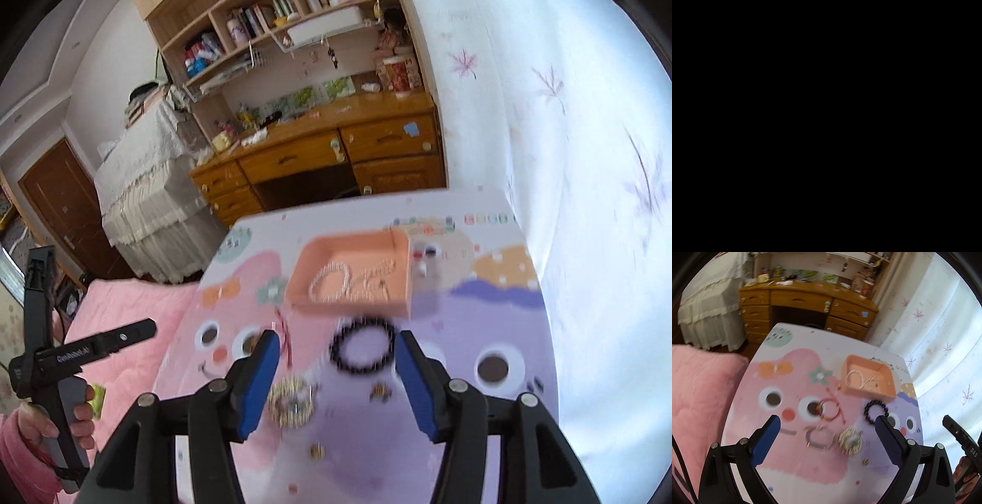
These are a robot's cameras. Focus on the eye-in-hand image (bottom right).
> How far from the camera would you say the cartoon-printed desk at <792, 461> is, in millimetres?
222 millimetres
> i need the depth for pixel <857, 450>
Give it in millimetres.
262 millimetres
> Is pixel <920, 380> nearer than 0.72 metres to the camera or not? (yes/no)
yes
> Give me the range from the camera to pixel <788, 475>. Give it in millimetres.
202 millimetres
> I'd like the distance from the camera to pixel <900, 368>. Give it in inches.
19.1 inches
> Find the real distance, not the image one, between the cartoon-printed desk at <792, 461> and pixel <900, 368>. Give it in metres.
0.563 metres
